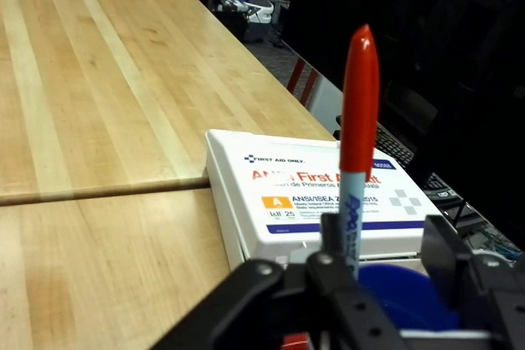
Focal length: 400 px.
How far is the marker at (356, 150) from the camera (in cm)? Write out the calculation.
Physical size ≈ 1.3 cm
Endpoints: (339, 149), (373, 151)
Size in pixels = √((373 − 339)² + (151 − 149)²) = 34 px
Depth = focal length × physical size ÷ size in pixels = 400 × 1.3 ÷ 34 = 15.3 cm
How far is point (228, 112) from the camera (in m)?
0.605
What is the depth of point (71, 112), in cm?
48.0
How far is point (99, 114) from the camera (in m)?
0.496
